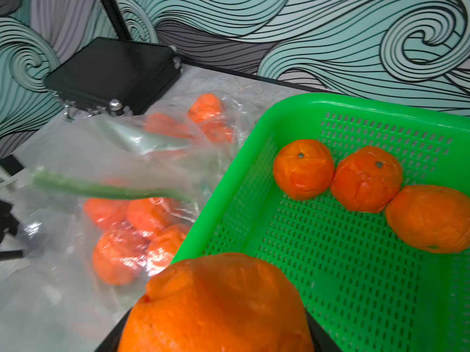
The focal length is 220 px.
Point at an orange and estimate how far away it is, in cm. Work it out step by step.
Position in the image: (430, 213)
Edge pixels: (427, 251), (435, 186)
Size in pixels = √((435 − 427)² + (251 − 186)²) = 65 px
Physical size ≈ 6.4 cm
Distance = focal length × physical size ÷ size in pixels = 220 × 6.4 ÷ 65 = 21.7 cm
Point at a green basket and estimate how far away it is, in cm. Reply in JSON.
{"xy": [422, 314], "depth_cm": 22.7}
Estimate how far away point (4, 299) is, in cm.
32.4
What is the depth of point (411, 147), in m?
0.265
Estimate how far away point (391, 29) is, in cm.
34.5
